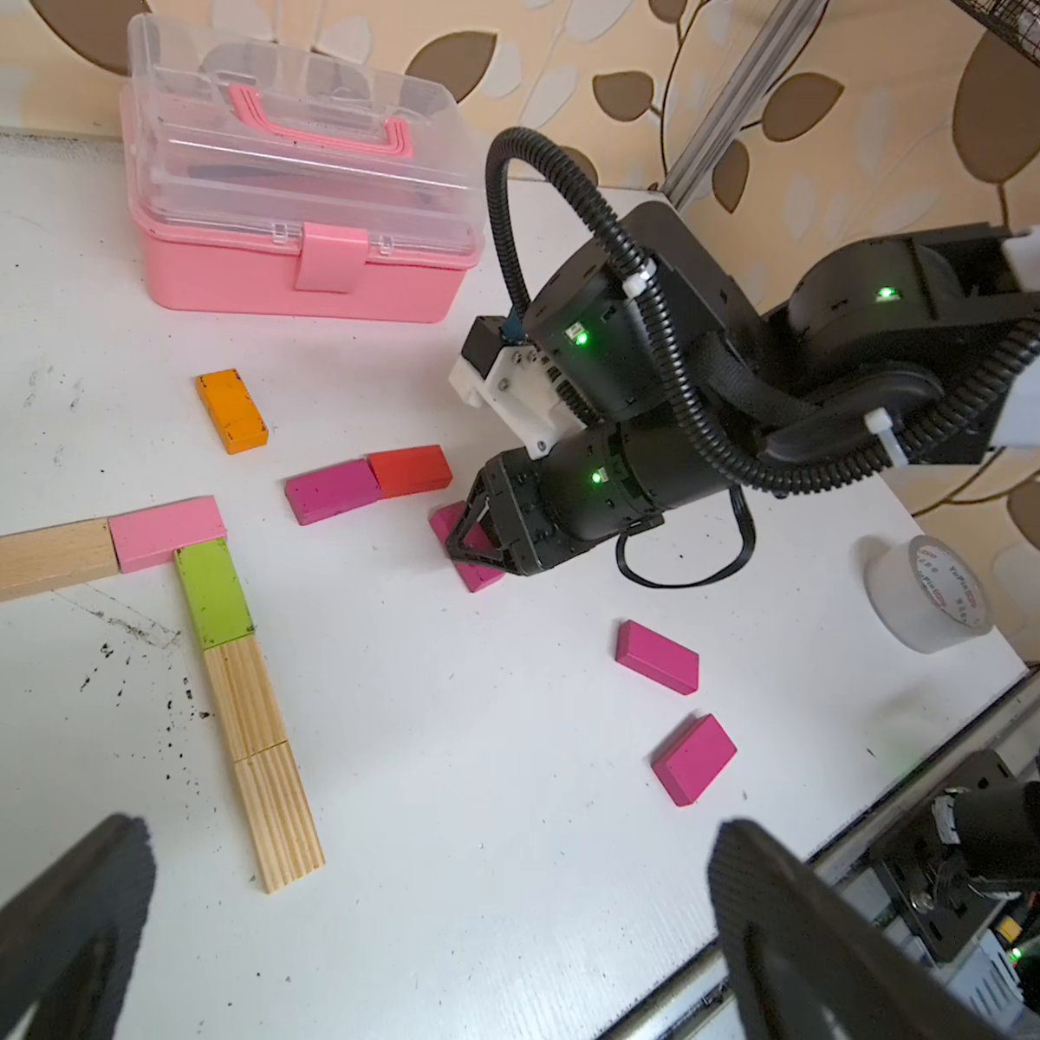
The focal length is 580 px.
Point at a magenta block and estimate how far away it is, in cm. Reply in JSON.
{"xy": [647, 652], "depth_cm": 41.3}
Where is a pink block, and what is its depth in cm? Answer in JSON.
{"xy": [693, 760], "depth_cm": 38.4}
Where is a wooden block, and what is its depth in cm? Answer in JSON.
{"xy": [35, 561], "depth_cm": 31.0}
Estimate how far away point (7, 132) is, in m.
0.484
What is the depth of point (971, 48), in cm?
59.4
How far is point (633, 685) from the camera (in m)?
0.412
